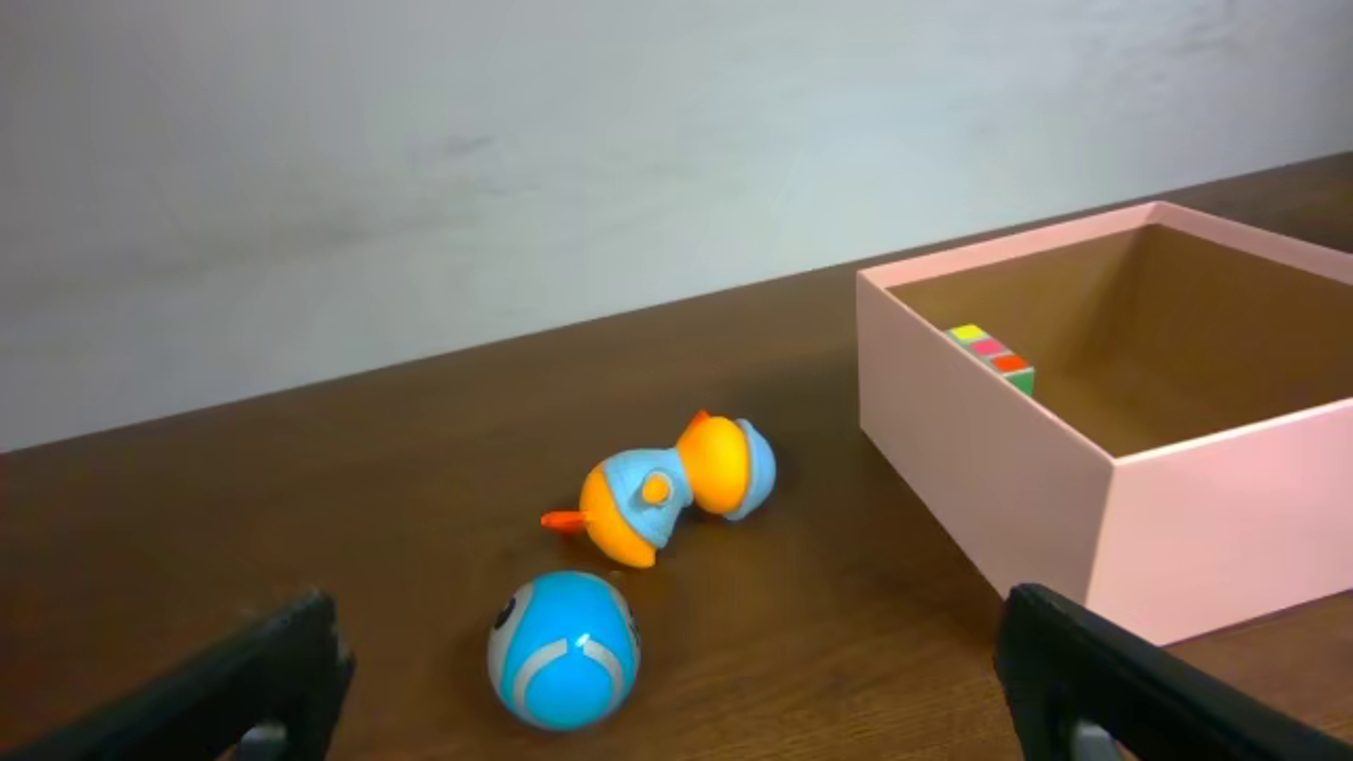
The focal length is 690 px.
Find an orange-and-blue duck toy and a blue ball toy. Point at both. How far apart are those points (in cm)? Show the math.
Orange-and-blue duck toy: pixel (711, 474), depth ≈ 34.6 cm
Blue ball toy: pixel (565, 635), depth ≈ 25.0 cm
Offset in the image plane ≈ 7.4 cm
Depth offset = 34.6 − 25.0 = 9.6 cm
Distance = √(offset in the image plane² + depth offset²) = √(7.4² + 9.6²) = 12.1 cm
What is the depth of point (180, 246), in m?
0.536
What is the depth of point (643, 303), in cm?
63.3
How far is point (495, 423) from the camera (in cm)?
50.0
